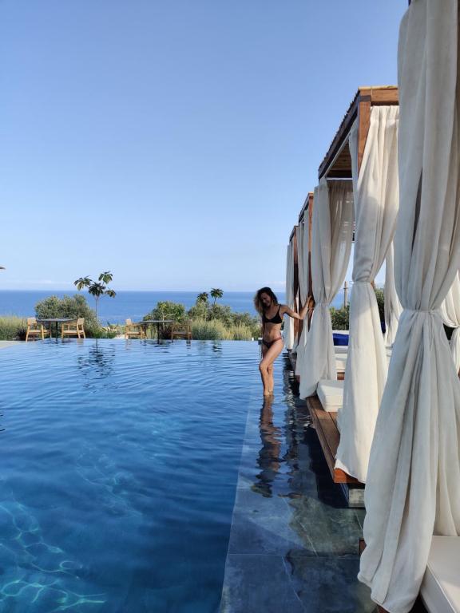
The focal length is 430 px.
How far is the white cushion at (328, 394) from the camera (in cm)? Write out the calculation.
Edge pixels: (330, 380), (330, 412)
Physical size ≈ 30.8 cm
Apparent size = 412 - 380 = 32 px
Depth = focal length * physical size / apparent size = 430 * 30.8 / 32 = 413.9 cm
